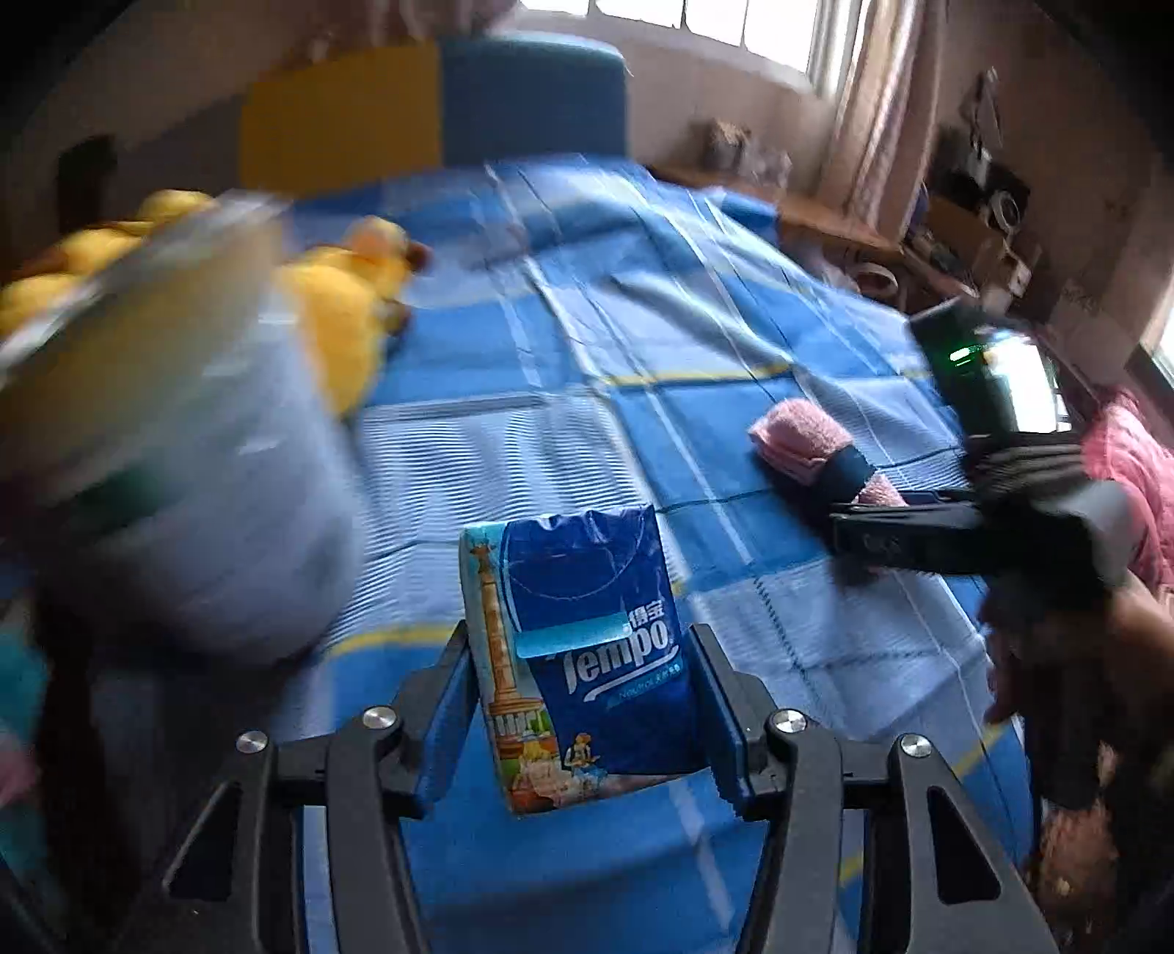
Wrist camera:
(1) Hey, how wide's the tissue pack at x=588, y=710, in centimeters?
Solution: 4.6
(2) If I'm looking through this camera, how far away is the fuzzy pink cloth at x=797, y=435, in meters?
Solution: 0.248
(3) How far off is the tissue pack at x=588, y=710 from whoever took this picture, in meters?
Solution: 0.090
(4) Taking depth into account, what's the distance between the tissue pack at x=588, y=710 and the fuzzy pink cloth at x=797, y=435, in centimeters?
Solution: 22.3
